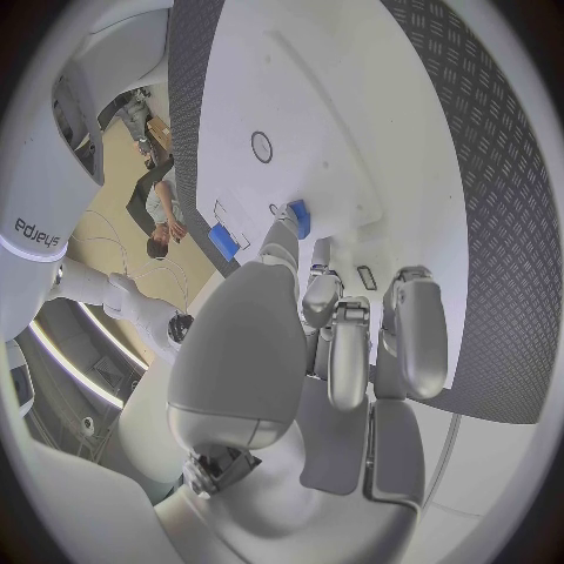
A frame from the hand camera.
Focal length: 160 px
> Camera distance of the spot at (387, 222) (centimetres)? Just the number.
9.0
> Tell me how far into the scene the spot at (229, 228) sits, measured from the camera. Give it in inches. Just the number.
8.8
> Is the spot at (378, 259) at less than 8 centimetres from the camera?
Nope.
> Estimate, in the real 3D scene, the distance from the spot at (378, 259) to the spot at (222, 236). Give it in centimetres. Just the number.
24.1
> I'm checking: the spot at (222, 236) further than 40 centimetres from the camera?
Nope.
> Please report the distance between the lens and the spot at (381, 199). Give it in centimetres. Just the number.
8.3
